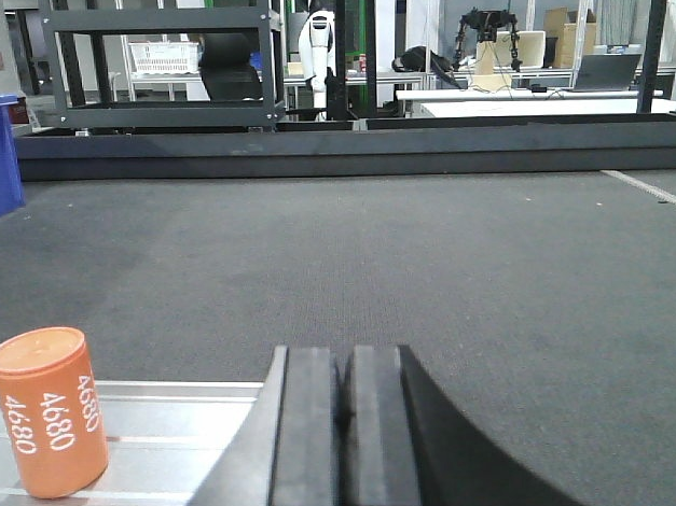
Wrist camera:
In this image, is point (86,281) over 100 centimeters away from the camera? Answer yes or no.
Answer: no
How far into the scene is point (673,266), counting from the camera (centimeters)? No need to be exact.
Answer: 55
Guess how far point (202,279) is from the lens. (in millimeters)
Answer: 559
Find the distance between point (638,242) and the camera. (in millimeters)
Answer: 617
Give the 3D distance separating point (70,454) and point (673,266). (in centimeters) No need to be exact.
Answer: 56
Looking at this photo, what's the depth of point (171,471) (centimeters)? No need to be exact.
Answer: 31
